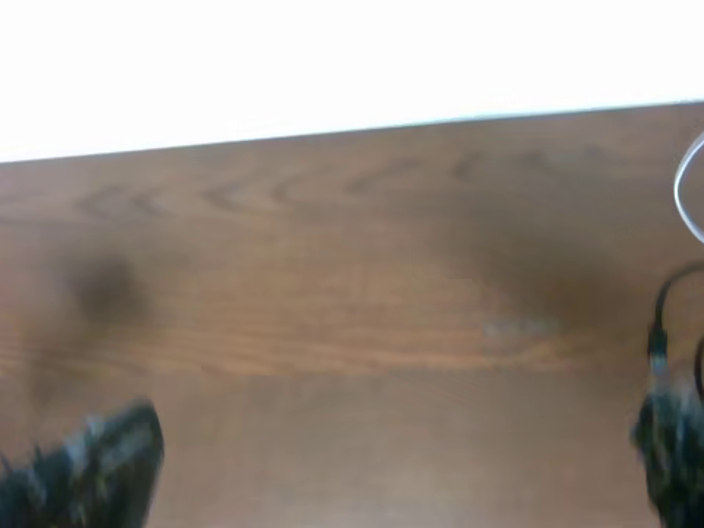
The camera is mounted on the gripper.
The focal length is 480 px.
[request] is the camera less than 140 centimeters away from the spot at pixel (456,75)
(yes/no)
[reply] yes
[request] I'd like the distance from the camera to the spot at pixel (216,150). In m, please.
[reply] 0.701
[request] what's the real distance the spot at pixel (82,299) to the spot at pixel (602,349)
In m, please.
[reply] 0.607
